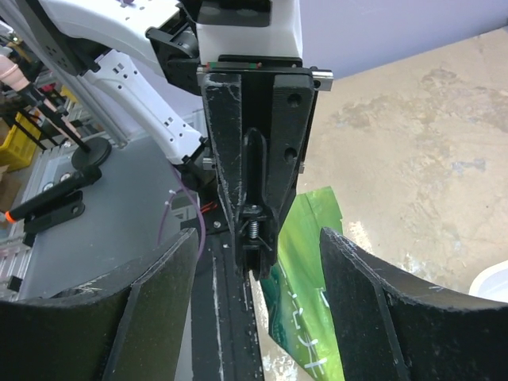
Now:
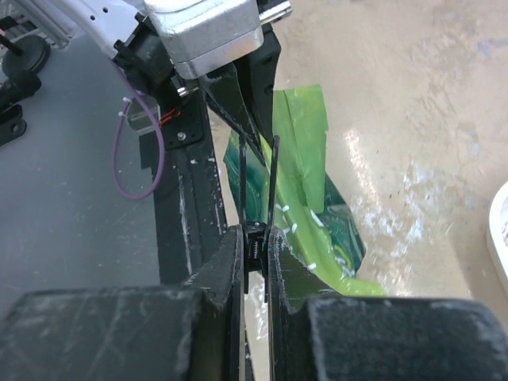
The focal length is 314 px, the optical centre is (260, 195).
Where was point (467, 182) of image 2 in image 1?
[453, 272]
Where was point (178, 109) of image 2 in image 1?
[216, 202]
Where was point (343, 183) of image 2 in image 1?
hidden
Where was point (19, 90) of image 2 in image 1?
[84, 180]
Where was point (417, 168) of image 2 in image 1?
[412, 260]
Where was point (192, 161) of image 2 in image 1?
[224, 245]
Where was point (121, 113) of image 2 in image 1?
[166, 203]
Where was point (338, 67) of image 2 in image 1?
[345, 176]
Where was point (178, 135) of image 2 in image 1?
[215, 223]
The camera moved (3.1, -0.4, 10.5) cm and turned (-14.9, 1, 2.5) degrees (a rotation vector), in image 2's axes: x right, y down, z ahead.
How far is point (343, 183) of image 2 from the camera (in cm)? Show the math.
Match in image 1: hidden, so can't triangulate
Estimated depth ≈ 42.7 cm
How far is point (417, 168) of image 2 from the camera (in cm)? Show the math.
Match in image 1: (412, 260)
Lens distortion: small
With the camera's turn undone = (412, 260) rotated by (14.9, -1, -2.5) degrees = (404, 171)
Parallax in x = 404 − 417 = -13 px
Pixels from centre = 404 − 260 = 144 px
Depth = (focal length × move right − pixels from centre × move ahead) ÷ parallax = (314 × 3.1 − 144 × 10.5) ÷ (-13) = (973.4 − 1512) ÷ (-13) = -538.6 ÷ (-13) = 41.4 cm
